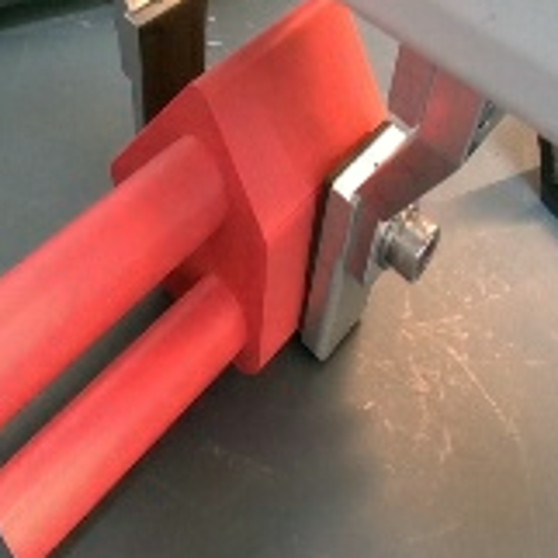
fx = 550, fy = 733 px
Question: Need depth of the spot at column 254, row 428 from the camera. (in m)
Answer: 0.126 m, roughly.

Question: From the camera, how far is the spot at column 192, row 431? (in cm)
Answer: Its depth is about 12.4 cm.

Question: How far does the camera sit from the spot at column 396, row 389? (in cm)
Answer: It's about 13.6 cm away.

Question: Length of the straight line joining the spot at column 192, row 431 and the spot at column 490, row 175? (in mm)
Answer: Somewhere around 118 mm.

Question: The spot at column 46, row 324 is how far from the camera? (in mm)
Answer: About 97 mm.

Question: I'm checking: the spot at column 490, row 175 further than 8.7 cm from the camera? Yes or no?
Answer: yes

